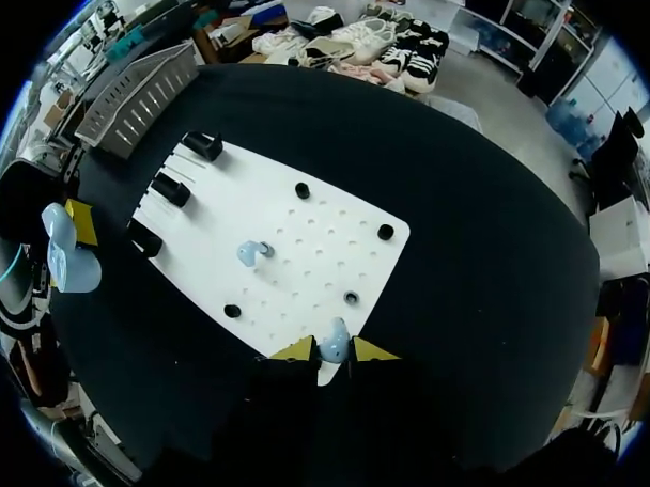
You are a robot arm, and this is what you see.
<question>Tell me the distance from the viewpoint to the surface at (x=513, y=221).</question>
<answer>19.0 cm</answer>
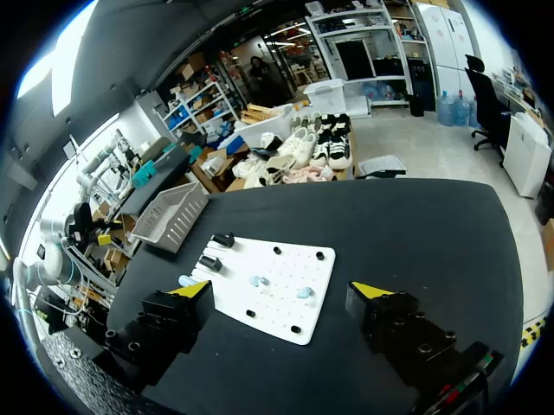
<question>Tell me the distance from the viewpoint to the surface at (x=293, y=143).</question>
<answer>95.0 cm</answer>
